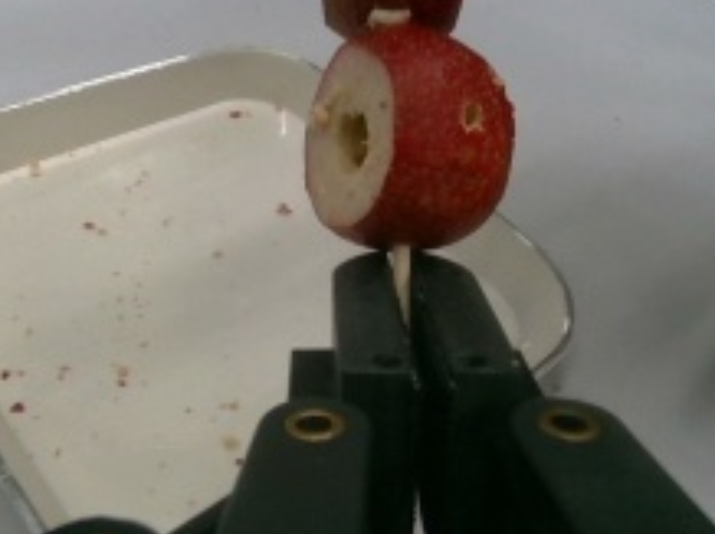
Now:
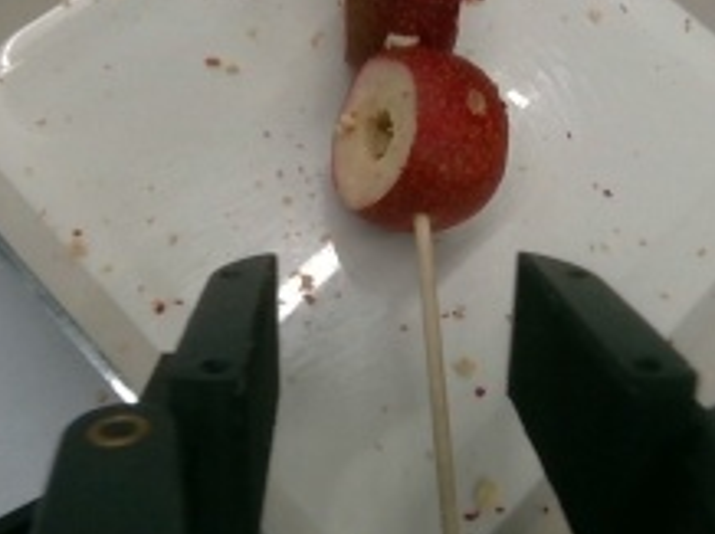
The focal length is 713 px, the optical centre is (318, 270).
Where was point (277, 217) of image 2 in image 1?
[110, 327]
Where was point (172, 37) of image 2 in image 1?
[64, 208]
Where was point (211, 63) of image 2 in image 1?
[88, 226]
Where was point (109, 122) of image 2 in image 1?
[3, 253]
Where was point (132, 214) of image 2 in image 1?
[3, 312]
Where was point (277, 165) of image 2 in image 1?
[119, 294]
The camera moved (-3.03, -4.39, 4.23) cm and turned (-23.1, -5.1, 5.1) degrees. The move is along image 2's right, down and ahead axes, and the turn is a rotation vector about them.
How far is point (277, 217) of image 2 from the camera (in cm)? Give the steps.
Same point in image 1: (110, 327)
Lens distortion: small
Without the rotation = (110, 327) rotated by (23.1, 5.1, -5.1) degrees = (163, 50)
Disparity in y = 50 - 217 = -167 px
Pixels from centre = 50 - 270 = -220 px
Depth = (focal length * move down - pixels from centre * move ahead) / disparity = (713 * (-4.39) - (-220) * 4.23) / (-167) = (-3130.07 - (-930.6)) / (-167) = -2199.47 / (-167) = 13.2 cm
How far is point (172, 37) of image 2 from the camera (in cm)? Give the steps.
Same point in image 1: (64, 208)
Lens distortion: small
Without the rotation = (64, 208) rotated by (23.1, 5.1, -5.1) degrees = (90, -79)
Disparity in y = -79 - 37 = -116 px
Pixels from centre = -79 - 270 = -349 px
Depth = (focal length * move down - pixels from centre * move ahead) / disparity = (713 * (-4.39) - (-349) * 4.23) / (-116) = (-3130.07 - (-1476.27)) / (-116) = -1653.8 / (-116) = 14.3 cm
